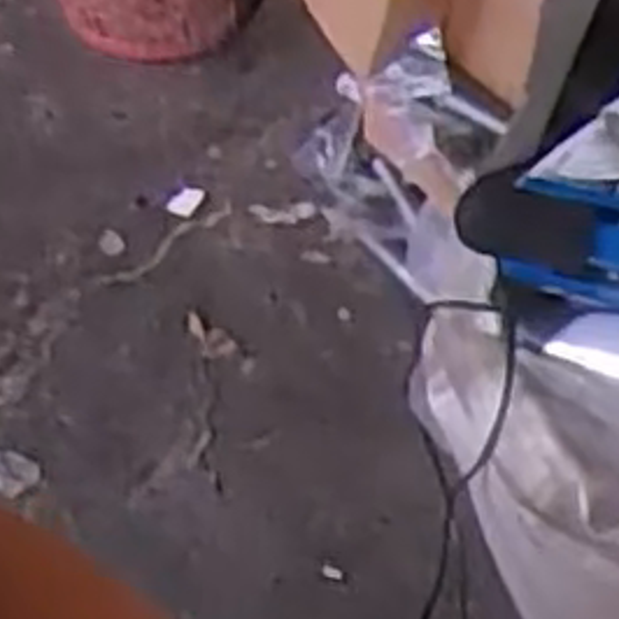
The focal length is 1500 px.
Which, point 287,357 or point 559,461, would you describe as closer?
point 559,461

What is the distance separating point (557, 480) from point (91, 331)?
0.635m

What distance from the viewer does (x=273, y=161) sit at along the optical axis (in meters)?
1.447

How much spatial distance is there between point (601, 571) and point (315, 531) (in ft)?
1.542

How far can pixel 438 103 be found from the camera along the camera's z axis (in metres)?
1.308

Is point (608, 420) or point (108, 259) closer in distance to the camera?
point (608, 420)

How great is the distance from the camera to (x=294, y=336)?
135.1 centimetres

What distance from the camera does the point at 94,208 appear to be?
4.664 ft

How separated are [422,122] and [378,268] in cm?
14.6

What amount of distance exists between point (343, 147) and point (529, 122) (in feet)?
0.758

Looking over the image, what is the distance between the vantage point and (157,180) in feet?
4.705

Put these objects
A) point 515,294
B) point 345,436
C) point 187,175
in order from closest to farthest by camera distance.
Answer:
1. point 515,294
2. point 345,436
3. point 187,175

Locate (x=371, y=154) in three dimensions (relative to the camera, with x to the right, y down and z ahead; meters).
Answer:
(0.057, -0.144, 1.399)

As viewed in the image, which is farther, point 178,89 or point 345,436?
point 178,89

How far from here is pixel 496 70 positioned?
50.02 inches

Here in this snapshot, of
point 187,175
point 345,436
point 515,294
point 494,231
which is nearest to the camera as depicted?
point 494,231

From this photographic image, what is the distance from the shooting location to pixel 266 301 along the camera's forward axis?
1.368m

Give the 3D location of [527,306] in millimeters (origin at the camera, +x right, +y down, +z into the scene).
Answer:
(131, -2, 899)

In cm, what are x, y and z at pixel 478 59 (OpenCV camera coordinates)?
(14.6, -21.8, 129.5)

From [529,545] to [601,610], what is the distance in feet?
0.178

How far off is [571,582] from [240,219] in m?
0.652

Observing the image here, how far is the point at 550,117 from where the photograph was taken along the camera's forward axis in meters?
1.294

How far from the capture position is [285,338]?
1.350 meters
